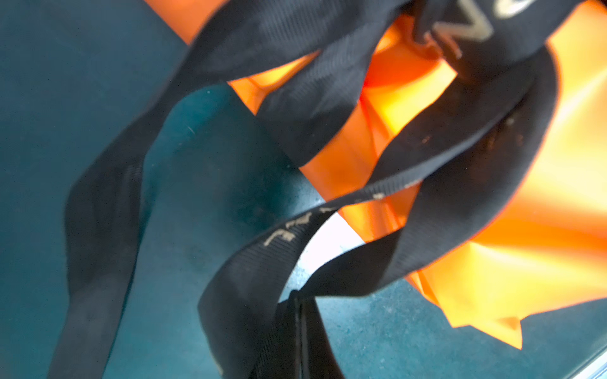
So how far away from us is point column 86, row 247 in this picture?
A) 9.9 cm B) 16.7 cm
A
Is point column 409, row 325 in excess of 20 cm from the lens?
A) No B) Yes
A
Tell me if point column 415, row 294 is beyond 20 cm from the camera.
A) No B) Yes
A
